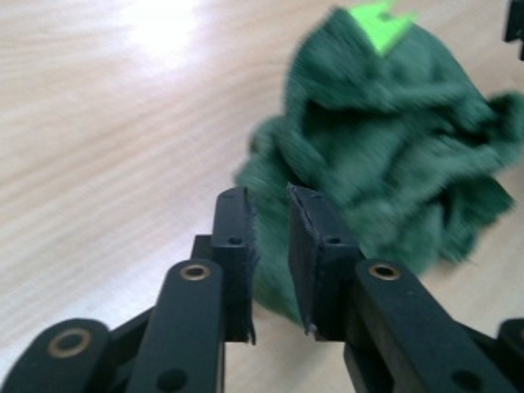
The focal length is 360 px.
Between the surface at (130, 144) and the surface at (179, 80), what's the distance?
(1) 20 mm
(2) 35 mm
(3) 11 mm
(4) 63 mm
(4) 63 mm
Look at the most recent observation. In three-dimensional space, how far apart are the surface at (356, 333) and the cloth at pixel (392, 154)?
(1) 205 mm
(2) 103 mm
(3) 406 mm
(2) 103 mm
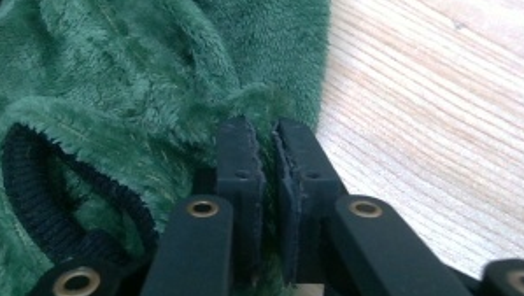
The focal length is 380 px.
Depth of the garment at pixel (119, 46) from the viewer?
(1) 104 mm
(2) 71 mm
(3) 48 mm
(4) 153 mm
(1) 104 mm
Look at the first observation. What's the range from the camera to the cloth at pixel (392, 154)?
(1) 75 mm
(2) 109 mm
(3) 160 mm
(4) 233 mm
(3) 160 mm
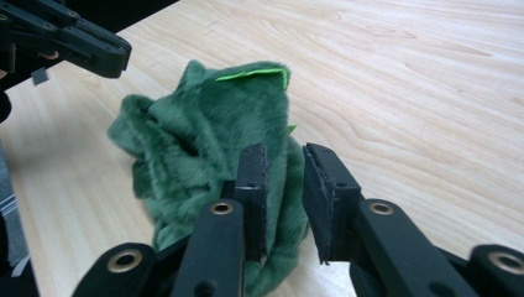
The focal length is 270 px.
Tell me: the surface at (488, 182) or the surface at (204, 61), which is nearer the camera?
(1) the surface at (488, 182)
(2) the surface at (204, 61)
(1) the surface at (488, 182)
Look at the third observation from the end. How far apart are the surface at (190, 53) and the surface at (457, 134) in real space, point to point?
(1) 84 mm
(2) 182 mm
(2) 182 mm
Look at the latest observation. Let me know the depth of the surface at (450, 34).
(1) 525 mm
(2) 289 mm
(2) 289 mm
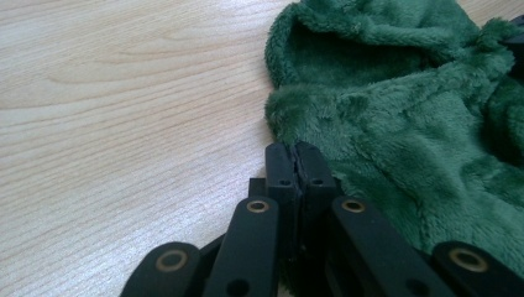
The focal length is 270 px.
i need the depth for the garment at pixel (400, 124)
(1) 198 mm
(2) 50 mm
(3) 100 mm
(3) 100 mm
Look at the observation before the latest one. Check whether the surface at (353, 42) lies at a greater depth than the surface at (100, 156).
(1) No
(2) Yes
(2) Yes
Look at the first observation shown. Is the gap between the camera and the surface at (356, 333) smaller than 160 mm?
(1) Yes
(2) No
(1) Yes
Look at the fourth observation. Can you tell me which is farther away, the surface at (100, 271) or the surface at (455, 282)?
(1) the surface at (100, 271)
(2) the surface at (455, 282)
(1) the surface at (100, 271)
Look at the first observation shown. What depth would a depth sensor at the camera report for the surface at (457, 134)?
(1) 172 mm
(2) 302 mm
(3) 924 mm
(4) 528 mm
(1) 172 mm
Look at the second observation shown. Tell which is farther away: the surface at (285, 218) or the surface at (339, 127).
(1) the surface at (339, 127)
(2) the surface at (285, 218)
(1) the surface at (339, 127)
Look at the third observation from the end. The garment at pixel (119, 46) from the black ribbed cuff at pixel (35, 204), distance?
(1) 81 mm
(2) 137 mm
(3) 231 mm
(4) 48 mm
(4) 48 mm
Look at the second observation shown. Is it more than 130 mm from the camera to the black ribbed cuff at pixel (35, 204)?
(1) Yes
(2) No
(2) No
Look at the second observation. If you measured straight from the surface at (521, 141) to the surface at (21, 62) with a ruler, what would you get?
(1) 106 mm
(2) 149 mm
(2) 149 mm
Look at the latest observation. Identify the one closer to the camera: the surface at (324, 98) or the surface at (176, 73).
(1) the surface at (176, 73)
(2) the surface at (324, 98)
(2) the surface at (324, 98)
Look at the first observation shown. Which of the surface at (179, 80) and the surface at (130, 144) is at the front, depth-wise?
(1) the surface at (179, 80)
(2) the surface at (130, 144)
(2) the surface at (130, 144)
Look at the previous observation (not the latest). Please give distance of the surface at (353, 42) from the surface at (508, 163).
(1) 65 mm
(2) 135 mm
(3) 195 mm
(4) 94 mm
(3) 195 mm
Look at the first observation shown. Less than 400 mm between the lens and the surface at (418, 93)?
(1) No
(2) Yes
(2) Yes
